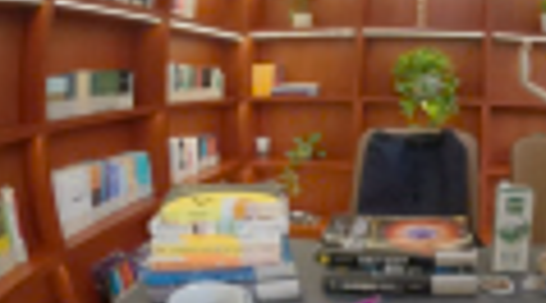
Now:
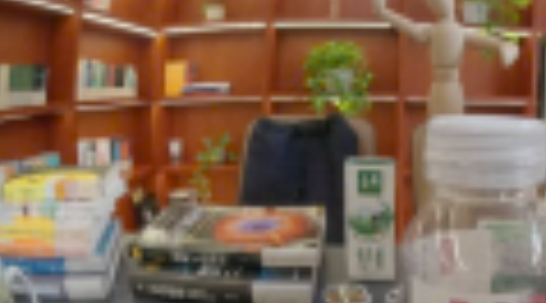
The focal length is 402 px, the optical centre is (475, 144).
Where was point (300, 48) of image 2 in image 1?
[388, 53]
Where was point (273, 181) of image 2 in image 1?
[388, 186]
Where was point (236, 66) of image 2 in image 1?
[324, 69]
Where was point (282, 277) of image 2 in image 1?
[451, 272]
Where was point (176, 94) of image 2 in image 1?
[264, 94]
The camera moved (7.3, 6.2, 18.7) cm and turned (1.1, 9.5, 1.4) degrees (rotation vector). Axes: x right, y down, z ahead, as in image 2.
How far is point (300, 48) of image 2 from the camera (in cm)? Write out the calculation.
In image 1: (388, 53)
Lens distortion: too large to triangulate
Depth ≈ 221.2 cm
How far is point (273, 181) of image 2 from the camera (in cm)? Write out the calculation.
In image 1: (388, 186)
Lens distortion: too large to triangulate
Depth ≈ 94.4 cm
